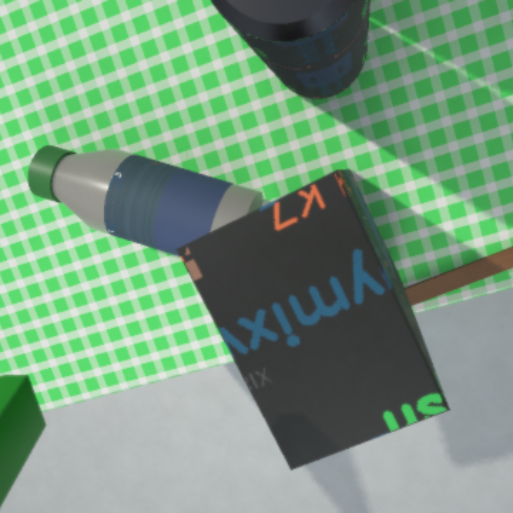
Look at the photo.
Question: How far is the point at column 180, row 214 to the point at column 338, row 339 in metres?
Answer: 0.146 meters.

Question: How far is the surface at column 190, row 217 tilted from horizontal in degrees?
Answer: 8 deg.

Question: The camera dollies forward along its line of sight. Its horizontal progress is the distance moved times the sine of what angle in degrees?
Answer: 16 deg.

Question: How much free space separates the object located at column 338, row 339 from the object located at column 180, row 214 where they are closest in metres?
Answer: 0.008 meters.

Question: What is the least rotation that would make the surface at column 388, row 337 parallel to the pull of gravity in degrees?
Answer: 90 deg.

